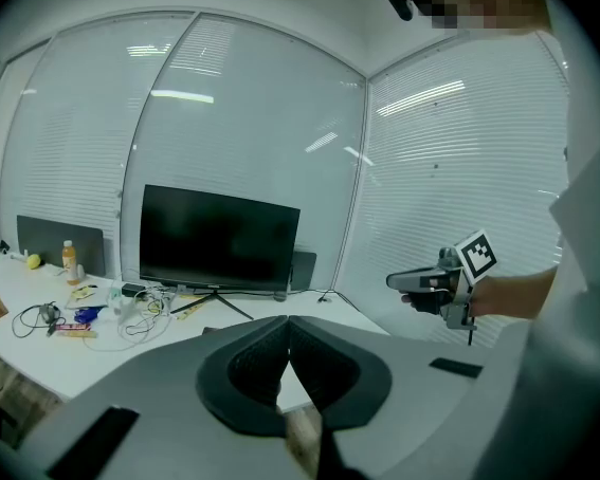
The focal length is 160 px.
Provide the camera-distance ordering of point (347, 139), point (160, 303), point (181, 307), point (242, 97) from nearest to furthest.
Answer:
1. point (160, 303)
2. point (181, 307)
3. point (242, 97)
4. point (347, 139)

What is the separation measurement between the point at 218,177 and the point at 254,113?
1.222 ft

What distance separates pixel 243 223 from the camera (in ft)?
1.870

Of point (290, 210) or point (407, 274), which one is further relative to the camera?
point (290, 210)

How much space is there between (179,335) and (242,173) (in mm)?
704

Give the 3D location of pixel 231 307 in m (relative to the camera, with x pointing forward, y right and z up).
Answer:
(0.613, -0.289, -0.287)

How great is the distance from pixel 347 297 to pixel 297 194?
711mm

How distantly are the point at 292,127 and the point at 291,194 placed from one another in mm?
368

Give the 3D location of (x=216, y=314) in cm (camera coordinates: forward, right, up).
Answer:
(54.9, -32.6, -29.6)

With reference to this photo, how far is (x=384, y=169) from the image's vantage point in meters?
0.832

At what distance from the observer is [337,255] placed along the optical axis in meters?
1.051

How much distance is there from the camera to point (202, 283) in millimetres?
537

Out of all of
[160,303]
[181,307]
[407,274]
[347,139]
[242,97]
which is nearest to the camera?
[407,274]

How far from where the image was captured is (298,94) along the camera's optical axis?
720 millimetres

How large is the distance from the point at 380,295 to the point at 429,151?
76.4 cm

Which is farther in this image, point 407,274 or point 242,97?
point 242,97

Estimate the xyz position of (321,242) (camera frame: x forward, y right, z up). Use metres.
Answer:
(0.973, 0.130, -0.016)

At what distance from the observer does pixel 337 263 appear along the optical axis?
41.90 inches

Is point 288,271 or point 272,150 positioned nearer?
point 288,271

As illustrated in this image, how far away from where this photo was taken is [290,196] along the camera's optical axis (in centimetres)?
82.5

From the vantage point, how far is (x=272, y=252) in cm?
63.2

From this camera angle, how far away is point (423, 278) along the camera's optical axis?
226mm

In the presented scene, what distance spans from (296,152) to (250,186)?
0.315 meters
